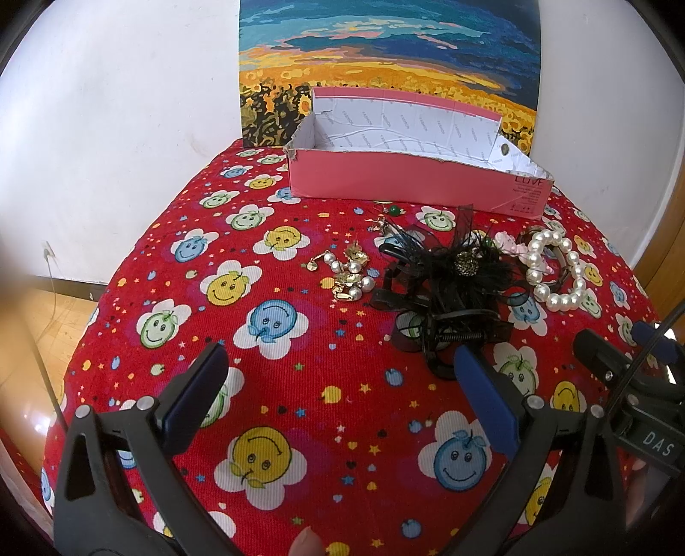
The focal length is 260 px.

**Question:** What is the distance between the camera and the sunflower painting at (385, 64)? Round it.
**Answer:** 28 centimeters

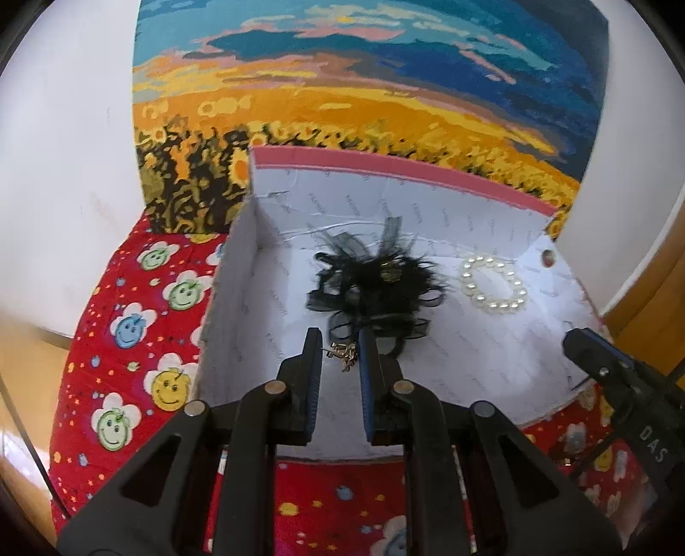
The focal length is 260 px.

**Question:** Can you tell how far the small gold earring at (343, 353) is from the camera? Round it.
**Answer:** 15 centimeters

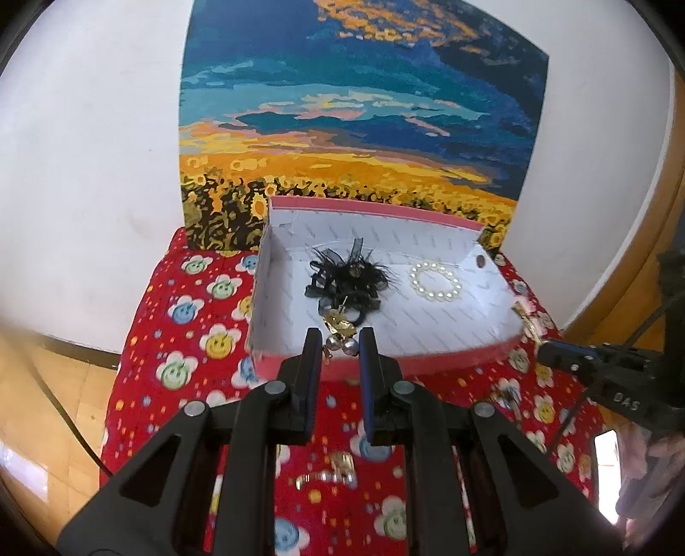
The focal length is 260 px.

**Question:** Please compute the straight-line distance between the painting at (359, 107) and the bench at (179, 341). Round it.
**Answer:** 31 centimeters

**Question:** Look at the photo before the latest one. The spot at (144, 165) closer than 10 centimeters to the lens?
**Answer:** Nope

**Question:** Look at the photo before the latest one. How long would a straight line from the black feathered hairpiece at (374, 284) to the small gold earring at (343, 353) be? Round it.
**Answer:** 4 centimeters

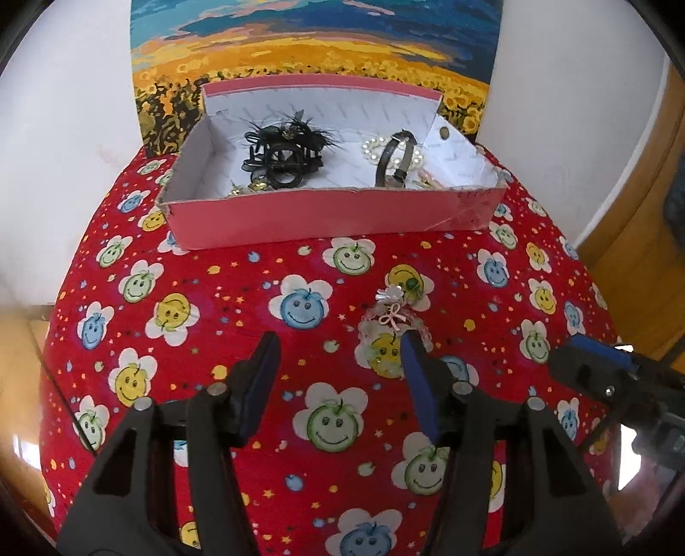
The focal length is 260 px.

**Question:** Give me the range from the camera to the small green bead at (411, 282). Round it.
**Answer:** 18 centimeters

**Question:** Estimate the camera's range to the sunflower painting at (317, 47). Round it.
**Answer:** 22 centimeters

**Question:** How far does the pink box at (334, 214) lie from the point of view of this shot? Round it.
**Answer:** 18 centimeters

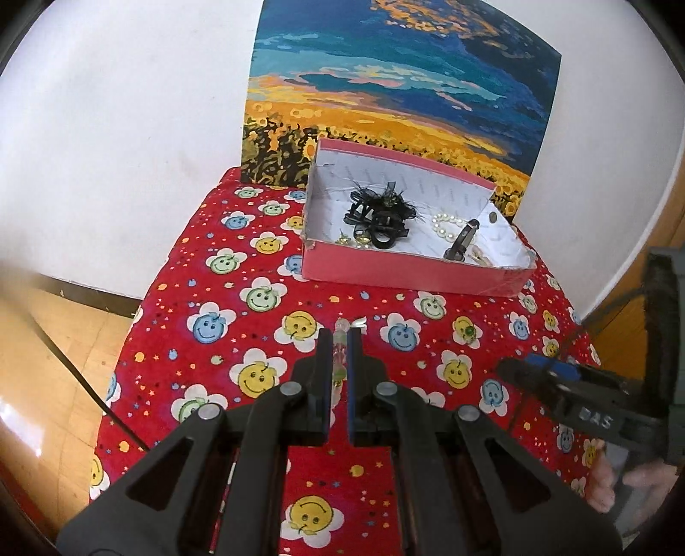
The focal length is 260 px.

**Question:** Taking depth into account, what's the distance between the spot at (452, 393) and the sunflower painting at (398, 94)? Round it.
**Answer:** 36 centimeters

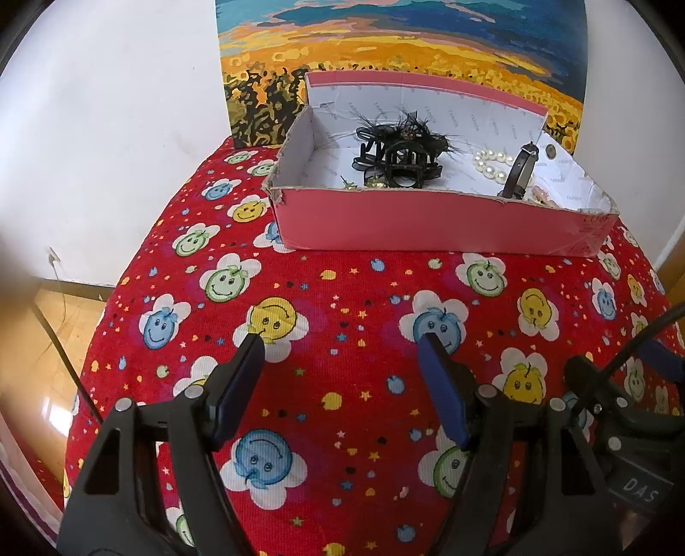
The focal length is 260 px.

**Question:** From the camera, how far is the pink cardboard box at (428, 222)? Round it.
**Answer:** 14 centimeters

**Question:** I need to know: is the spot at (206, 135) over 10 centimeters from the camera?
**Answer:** Yep

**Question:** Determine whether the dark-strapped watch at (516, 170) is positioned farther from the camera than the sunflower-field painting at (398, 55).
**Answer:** Nope

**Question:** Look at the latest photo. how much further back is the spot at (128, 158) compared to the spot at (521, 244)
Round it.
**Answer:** 20 centimeters

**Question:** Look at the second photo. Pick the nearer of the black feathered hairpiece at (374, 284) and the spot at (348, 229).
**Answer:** The black feathered hairpiece at (374, 284)

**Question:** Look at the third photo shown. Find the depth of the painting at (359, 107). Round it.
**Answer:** 25 centimeters

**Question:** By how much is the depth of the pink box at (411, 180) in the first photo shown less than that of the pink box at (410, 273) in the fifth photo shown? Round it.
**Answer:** 3 centimeters

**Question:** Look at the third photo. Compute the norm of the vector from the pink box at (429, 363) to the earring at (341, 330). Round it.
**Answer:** 11 centimeters

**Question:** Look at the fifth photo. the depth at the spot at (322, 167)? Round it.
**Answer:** 33 centimeters

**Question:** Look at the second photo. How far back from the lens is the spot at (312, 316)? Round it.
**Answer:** 17 centimeters

